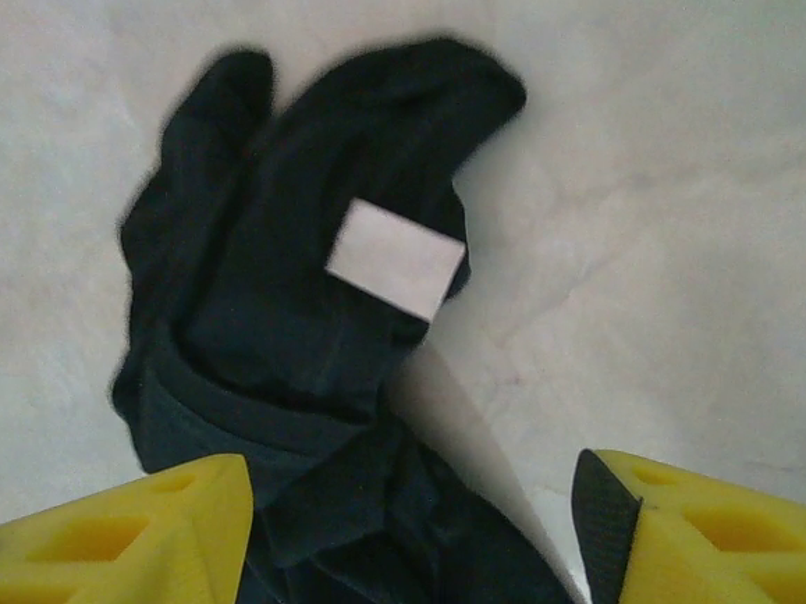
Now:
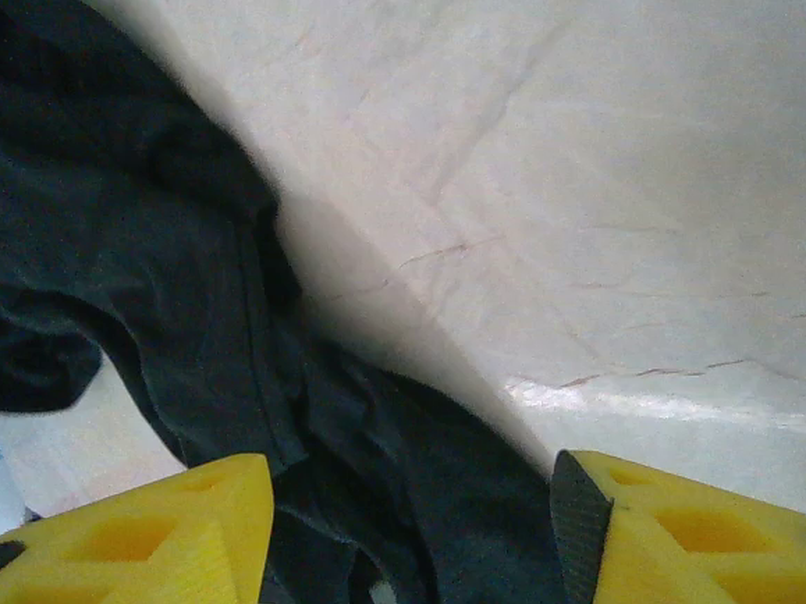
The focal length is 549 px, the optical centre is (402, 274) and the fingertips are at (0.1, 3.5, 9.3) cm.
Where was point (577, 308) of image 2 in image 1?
[595, 437]
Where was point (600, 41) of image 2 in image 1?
[638, 271]
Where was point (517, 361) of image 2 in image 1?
[543, 472]
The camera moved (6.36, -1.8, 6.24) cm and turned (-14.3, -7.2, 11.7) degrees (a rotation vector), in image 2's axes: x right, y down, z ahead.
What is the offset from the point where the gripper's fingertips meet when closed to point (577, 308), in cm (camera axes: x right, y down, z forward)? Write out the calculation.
Match in image 1: (595, 437)
Lens distortion: small
With the camera's turn undone = (595, 437) rotated by (14.3, 7.2, -11.7) degrees = (685, 251)
Shift in x = 685 − 577 = 108 px
Pixels from centre = 685 − 402 = 283 px
Depth = (focal length × move right − pixels from centre × move ahead) ÷ shift = (549 × 6.36 − 283 × 6.24) ÷ 108 = (3491.64 − 1765.92) ÷ 108 = 1725.72 ÷ 108 = 16.0 cm
Right of the camera = (x − centre x) × depth ÷ focal length = (577 − 402) × 16.0 ÷ 549 = 5.1 cm
Down from the camera = (y − centre y) × depth ÷ focal length = (308 − 274) × 16.0 ÷ 549 = 1.0 cm
Offset = (right, down, depth) − fingertips = (5.1, 1.0, 16.0) − (0.1, 3.5, 9.3) = (5.0, -2.5, 6.7) cm
Between the fingers? no
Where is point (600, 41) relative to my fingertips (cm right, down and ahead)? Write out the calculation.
Match in image 1: (638, 271)
Lens distortion: small
With the camera's turn undone = (638, 271) rotated by (14.3, 7.2, -11.7) degrees = (717, 65)
Shift in x = 717 − 600 = 117 px
Pixels from centre = 717 − 402 = 315 px
Depth = (focal length × move right − pixels from centre × move ahead) ÷ shift = (549 × 6.36 − 315 × 6.24) ÷ 117 = (3491.64 − 1965.6) ÷ 117 = 1526.04 ÷ 117 = 13.0 cm
Right of the camera = (x − centre x) × depth ÷ focal length = (600 − 402) × 13.0 ÷ 549 = 4.7 cm
Down from the camera = (y − centre y) × depth ÷ focal length = (41 − 274) × 13.0 ÷ 549 = -5.5 cm
Offset = (right, down, depth) − fingertips = (4.7, -5.5, 13.0) − (0.1, 3.5, 9.3) = (4.6, -9.0, 3.7) cm
Between the fingers? no
